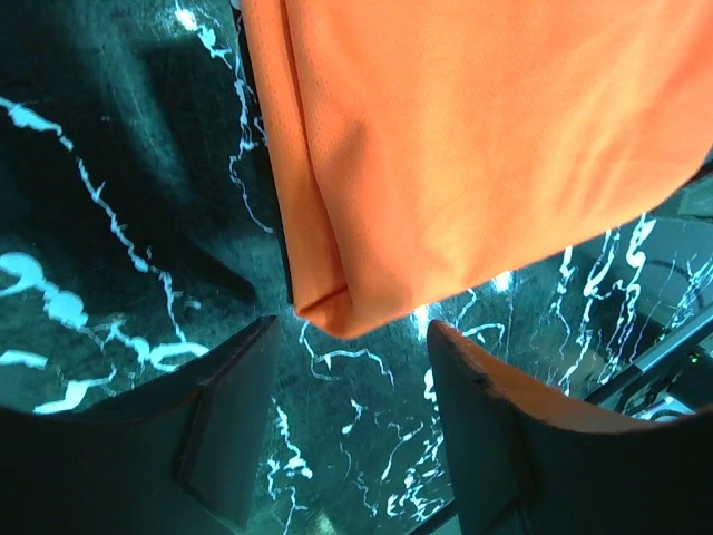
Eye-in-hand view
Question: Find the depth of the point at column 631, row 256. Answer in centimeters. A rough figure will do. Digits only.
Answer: 30

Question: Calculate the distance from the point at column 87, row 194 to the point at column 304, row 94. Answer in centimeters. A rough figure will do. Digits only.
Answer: 6

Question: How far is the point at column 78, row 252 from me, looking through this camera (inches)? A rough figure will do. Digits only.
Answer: 5

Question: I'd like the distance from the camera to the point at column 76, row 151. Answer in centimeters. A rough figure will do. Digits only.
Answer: 10

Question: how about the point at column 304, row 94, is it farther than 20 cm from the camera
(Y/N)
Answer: N

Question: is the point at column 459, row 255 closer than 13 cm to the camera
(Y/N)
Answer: N

